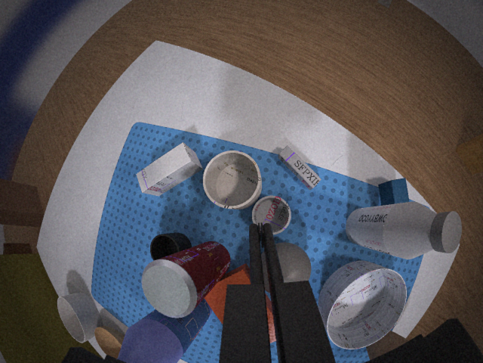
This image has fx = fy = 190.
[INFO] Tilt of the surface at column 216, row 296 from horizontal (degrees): 0
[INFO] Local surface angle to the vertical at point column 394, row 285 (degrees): 2
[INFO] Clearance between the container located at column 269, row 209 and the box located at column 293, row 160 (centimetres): 3.8
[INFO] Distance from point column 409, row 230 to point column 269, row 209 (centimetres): 17.6
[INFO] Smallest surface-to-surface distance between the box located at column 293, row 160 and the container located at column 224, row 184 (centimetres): 3.5
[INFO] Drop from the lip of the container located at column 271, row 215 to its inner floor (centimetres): 2.6
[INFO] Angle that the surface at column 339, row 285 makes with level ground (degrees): 88
